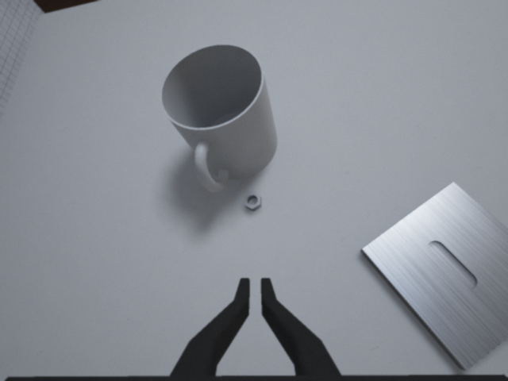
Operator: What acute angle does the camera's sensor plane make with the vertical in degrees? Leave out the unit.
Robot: 65
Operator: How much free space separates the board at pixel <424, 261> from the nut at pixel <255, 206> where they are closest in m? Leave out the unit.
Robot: 0.10
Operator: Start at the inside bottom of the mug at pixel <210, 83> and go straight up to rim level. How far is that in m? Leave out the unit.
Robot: 0.09
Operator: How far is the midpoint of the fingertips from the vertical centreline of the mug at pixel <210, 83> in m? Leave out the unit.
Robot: 0.17
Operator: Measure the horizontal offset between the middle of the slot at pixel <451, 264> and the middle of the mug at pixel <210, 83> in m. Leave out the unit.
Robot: 0.23
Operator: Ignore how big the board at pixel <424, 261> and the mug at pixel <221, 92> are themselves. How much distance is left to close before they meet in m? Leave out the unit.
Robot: 0.12
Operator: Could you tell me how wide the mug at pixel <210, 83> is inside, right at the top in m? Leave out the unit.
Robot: 0.09
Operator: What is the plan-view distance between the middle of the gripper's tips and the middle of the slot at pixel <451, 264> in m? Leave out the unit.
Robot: 0.14
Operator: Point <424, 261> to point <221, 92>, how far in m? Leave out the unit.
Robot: 0.25
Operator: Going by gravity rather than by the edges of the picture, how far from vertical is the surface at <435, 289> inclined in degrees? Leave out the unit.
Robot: 90
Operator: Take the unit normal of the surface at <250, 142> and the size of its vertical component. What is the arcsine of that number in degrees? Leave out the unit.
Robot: 1
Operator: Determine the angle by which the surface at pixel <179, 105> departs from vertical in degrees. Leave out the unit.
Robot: 0
